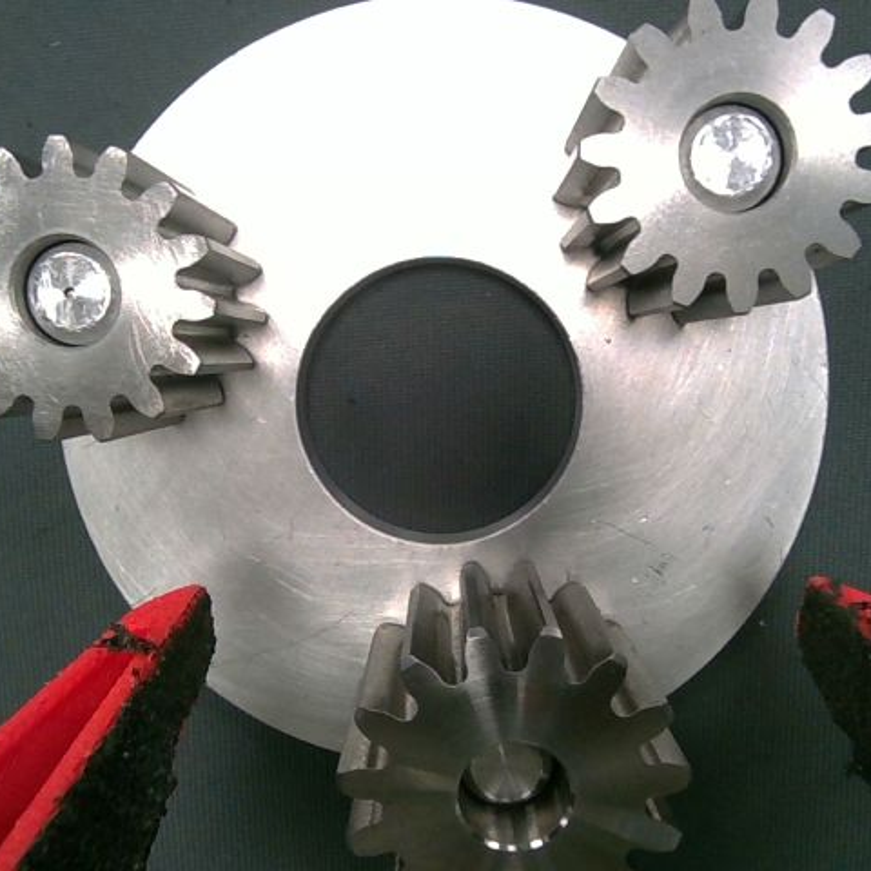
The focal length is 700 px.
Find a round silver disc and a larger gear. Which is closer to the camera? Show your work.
Round silver disc: pixel (697, 456), depth ≈ 12.2 cm
Larger gear: pixel (512, 735), depth ≈ 9.9 cm
Depths: 9.9 < 12.2
Answer: larger gear
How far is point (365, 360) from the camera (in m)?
0.128
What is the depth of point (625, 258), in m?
0.094
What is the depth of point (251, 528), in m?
0.126
